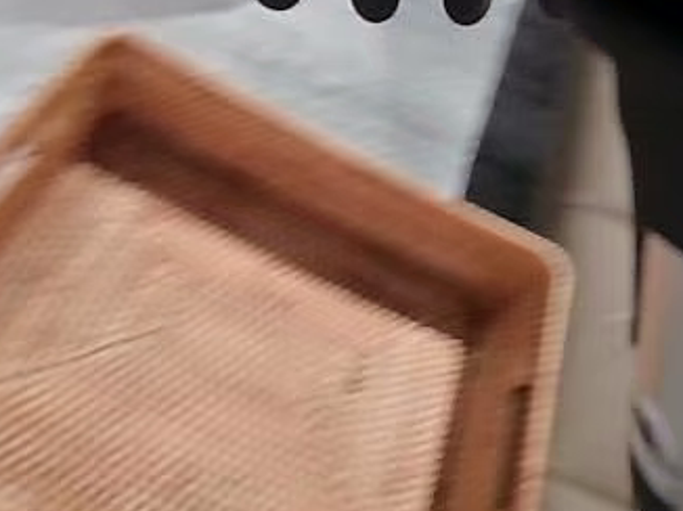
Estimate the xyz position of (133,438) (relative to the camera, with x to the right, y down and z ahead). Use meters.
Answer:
(-0.144, 0.128, 0.503)

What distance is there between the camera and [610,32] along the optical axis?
0.222 ft

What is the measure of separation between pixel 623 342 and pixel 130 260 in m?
0.397

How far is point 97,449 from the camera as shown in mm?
495

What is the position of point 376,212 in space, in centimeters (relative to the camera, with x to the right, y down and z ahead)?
(2.9, -3.6, 54.3)

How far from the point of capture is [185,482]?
50.2cm

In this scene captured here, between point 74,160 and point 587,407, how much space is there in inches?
17.84

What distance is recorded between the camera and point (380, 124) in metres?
0.818

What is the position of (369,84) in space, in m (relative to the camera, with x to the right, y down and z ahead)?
(0.037, -0.224, 0.841)

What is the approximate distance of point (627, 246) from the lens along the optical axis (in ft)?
1.792

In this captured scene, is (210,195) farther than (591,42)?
Yes

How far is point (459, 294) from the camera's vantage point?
1.911 feet

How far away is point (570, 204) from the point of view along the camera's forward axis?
2.018 ft

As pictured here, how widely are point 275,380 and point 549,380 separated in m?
0.218

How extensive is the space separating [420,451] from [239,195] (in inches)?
10.55

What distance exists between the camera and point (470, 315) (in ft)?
1.921

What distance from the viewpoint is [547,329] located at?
49.3 cm

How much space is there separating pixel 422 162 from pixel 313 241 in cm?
27.8

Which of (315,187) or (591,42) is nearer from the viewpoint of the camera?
(591,42)

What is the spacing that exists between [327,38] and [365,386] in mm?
494
